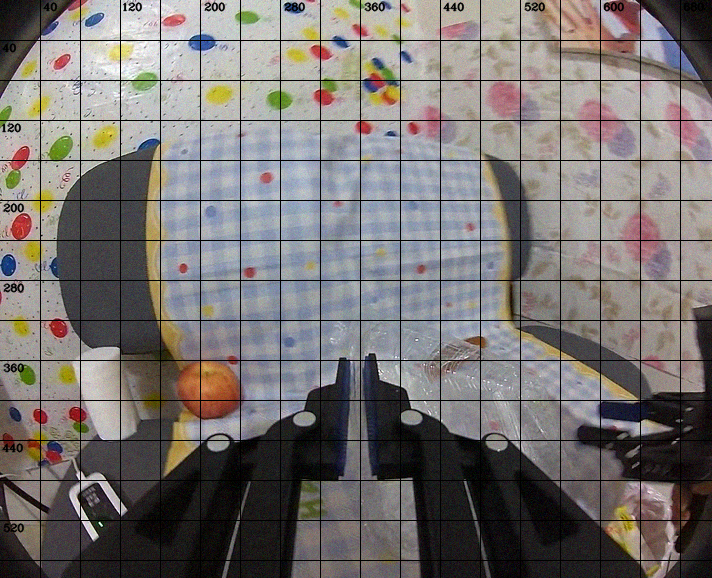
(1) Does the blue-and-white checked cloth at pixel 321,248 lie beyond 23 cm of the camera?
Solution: Yes.
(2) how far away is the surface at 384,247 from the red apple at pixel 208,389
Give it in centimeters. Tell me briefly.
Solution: 29.2 cm or so.
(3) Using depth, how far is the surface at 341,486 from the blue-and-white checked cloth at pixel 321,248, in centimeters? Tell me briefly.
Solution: About 25.7 cm.
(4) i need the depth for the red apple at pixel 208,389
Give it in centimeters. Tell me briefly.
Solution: Somewhere near 27.2 cm.
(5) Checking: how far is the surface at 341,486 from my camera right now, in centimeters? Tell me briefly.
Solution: Approximately 19.7 cm.
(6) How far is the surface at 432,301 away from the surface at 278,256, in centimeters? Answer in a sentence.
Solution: I get 25.3 cm.
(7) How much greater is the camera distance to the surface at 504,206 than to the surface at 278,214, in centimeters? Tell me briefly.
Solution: 15.4 cm farther.
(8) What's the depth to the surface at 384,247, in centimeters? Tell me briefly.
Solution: Maybe 37.4 cm.
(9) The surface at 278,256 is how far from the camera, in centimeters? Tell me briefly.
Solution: 30.5 cm or so.
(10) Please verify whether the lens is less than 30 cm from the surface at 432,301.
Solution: No.
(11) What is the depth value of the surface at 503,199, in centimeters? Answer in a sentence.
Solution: It's roughly 45.4 cm from the lens.
